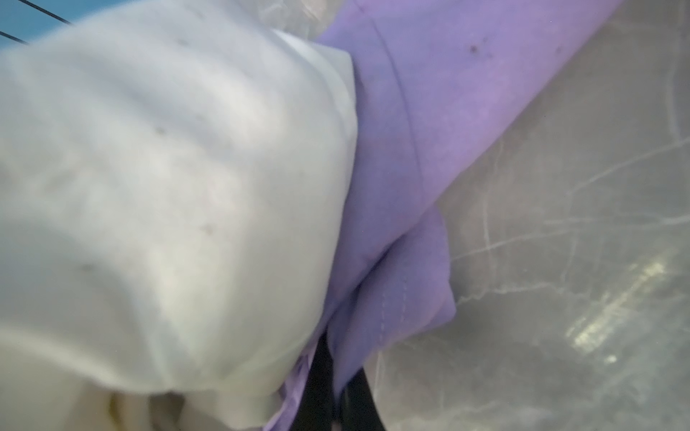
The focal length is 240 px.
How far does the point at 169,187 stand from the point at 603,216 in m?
0.12

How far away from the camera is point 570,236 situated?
0.09m

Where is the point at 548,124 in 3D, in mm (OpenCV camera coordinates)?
(79, -30, 90)

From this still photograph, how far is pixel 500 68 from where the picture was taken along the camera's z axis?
0.221ft

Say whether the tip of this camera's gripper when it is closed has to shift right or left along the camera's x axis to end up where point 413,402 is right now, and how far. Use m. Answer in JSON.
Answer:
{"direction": "right", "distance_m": 0.035}

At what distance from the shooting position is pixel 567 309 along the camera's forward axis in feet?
0.28

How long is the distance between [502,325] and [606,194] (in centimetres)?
5.5

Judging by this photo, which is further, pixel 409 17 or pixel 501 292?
pixel 501 292

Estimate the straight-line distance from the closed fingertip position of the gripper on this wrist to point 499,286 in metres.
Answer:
0.07

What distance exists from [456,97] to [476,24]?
0.061 feet

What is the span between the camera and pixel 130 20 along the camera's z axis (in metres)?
0.05

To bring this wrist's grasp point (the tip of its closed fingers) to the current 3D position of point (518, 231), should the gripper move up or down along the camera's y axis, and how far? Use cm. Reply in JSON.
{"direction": "up", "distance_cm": 4.2}

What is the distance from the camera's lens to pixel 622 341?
3.03 inches

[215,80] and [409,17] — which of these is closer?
[215,80]

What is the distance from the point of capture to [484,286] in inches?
3.87

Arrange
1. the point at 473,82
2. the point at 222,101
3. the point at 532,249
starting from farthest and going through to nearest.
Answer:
the point at 532,249 → the point at 473,82 → the point at 222,101

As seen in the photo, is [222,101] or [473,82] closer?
[222,101]

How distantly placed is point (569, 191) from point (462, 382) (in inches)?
3.17

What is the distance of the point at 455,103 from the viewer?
0.231 ft

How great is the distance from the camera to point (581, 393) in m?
0.08

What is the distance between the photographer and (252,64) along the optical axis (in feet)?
0.17

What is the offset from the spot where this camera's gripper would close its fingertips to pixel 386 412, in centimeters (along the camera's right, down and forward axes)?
(2.5, 4.1, 2.2)

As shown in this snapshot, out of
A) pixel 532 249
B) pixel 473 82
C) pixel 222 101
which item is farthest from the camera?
pixel 532 249

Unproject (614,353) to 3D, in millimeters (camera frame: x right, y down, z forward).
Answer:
(89, 43, 78)

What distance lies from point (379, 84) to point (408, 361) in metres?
0.11

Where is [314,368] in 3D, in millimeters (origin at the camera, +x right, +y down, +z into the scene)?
(-7, 46, 74)
